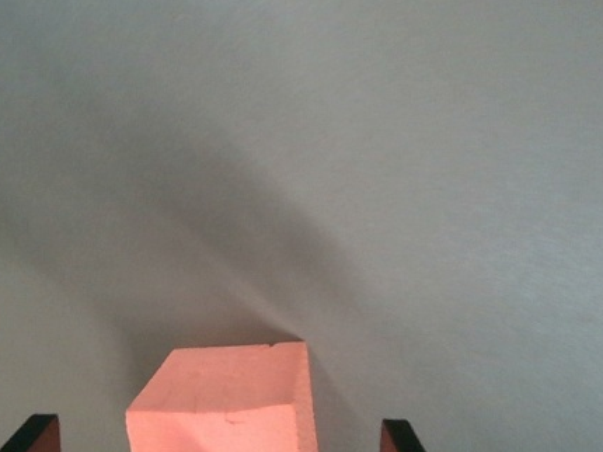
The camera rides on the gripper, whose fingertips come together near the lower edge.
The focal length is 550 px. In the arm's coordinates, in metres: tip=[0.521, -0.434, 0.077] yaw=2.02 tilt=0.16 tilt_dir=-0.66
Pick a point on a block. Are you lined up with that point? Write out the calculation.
Block: at (220, 431)
Going straight down, the gripper lands at: (224, 441)
Offset right in the image ≈ -0.001 m
Offset up in the image ≈ 0.003 m
Image right, in the arm's axes = (cos(yaw), sin(yaw)) = (cos(2.02), sin(2.02)) = (-0.434, 0.901)
Image up, in the arm's axes = (-sin(yaw), cos(yaw)) = (-0.901, -0.434)
Move = offset right × image right + offset up × image up = -0.001 × (-0.434, 0.901) + 0.003 × (-0.901, -0.434) = (-0.002, -0.002) m
Goal = tip + move = (0.521, -0.434) + (-0.002, -0.002) = (0.519, -0.436) m
Length of the move = √((-0.002)² + (-0.002)²) = 0.003 m
Lined up (within 0.02 m)? 0.003 < 0.02, so yes
